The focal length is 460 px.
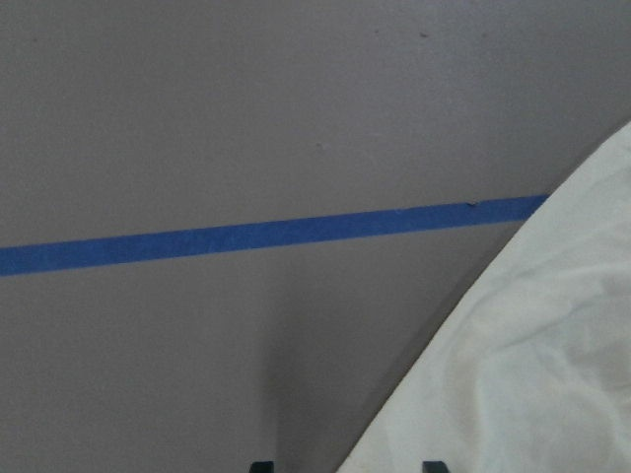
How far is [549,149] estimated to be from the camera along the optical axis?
7.96 inches

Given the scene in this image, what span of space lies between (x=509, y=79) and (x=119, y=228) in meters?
0.175

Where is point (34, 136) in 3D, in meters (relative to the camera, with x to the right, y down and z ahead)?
(-0.104, -0.038, 0.168)

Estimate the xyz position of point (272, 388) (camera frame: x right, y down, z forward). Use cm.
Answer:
(-1.6, 5.5, 16.9)

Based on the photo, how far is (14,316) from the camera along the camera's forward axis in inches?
6.24

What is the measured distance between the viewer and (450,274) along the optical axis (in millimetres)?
186

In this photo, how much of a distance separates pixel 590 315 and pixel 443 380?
0.068m

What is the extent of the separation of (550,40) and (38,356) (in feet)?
0.816

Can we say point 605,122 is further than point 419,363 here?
Yes

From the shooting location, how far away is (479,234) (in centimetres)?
19.1

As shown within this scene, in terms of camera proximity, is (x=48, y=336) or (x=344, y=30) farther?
(x=344, y=30)

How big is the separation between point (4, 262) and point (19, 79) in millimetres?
69

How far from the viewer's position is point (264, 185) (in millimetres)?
179

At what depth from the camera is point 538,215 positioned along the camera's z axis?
19.2 cm

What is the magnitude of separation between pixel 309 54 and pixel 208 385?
137mm

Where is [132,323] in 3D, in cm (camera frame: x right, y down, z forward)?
(-6.6, 3.0, 16.4)

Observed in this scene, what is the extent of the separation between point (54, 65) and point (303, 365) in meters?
0.147

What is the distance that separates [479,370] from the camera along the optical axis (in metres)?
0.176

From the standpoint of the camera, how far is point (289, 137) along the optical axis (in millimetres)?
184

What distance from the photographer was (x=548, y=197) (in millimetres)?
199
